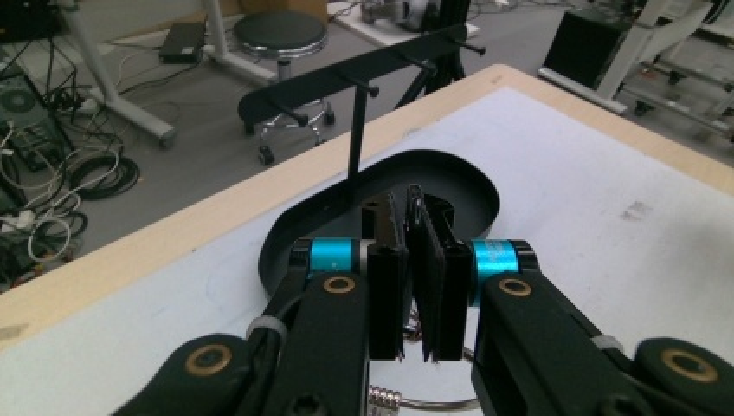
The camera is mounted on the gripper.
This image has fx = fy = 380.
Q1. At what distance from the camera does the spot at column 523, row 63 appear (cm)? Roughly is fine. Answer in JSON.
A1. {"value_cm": 223}

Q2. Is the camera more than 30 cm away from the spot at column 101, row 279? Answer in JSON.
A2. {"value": true}

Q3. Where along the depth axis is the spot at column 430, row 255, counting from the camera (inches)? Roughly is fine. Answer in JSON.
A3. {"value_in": 3}

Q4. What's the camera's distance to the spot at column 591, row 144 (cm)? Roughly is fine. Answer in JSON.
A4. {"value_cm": 58}

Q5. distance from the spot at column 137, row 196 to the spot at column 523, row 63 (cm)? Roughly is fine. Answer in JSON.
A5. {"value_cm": 213}

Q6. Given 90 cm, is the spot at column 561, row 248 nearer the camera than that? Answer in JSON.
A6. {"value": true}

